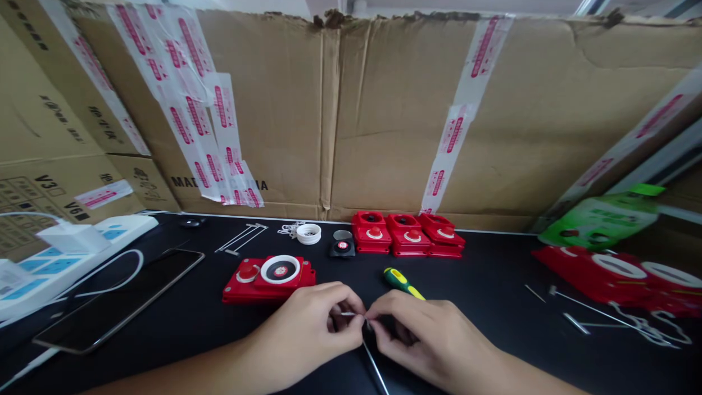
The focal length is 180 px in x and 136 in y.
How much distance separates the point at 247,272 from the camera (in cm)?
24.5

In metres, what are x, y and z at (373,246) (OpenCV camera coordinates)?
(0.044, 0.134, 0.374)

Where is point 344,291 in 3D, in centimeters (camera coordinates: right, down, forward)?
(-0.9, 14.9, 21.3)

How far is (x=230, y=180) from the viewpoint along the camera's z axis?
381mm

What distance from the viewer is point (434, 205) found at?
1.530ft

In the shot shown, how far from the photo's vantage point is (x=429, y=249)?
0.39 meters

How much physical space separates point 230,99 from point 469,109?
1.378ft

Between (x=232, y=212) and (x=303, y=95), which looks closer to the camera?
(x=303, y=95)

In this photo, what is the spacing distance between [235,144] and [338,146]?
8.27 inches

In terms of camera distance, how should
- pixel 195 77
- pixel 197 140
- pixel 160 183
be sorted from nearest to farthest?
pixel 195 77 < pixel 197 140 < pixel 160 183

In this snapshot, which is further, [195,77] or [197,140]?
[197,140]

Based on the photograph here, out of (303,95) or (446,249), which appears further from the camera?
(446,249)

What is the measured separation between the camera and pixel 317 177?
397mm

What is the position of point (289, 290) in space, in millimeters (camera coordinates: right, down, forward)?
(-83, 164, 229)

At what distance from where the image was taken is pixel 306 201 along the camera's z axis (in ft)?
1.43

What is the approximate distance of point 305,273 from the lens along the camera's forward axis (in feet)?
0.89

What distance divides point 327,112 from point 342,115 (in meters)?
0.03

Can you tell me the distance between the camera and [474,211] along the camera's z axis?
0.49 metres

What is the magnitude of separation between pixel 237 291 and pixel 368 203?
0.34m

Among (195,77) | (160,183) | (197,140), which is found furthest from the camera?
(160,183)

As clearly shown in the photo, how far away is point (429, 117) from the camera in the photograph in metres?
0.33

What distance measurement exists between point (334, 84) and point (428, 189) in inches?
13.38

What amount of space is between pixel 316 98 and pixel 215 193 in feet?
1.20
